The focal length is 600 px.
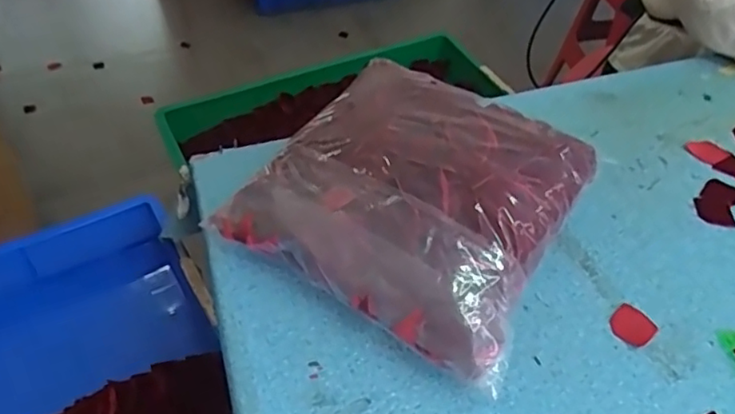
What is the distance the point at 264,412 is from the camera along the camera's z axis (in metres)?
0.440

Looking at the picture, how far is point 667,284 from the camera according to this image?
52.6cm

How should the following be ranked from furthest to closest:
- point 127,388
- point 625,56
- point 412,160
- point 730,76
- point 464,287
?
point 625,56
point 730,76
point 127,388
point 412,160
point 464,287

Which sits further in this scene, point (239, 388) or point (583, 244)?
point (583, 244)

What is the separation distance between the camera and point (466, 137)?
51.5 centimetres

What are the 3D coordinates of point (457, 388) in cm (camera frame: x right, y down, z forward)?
(6.8, 13.8, 45.7)

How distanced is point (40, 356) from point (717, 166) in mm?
854

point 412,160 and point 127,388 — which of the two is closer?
point 412,160

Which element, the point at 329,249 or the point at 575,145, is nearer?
the point at 329,249

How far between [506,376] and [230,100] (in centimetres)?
69.6

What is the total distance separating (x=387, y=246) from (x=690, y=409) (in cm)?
25.6

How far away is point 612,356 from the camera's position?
0.478m

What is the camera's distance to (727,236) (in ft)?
1.857

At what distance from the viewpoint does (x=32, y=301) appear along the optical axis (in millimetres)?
772

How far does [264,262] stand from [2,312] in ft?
1.441

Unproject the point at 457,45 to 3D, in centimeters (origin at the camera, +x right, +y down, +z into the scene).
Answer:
(16.7, -29.9, 111.4)

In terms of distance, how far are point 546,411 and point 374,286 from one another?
15.8 centimetres

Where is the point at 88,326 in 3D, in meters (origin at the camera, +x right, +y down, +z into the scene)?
(-0.376, 0.161, 0.808)

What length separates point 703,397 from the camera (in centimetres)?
45.5

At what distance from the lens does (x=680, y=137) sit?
2.159 ft

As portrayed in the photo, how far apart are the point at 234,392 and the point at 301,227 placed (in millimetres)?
137

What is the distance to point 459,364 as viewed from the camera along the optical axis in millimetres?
439

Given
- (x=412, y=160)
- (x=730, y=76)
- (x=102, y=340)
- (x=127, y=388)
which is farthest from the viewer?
(x=102, y=340)
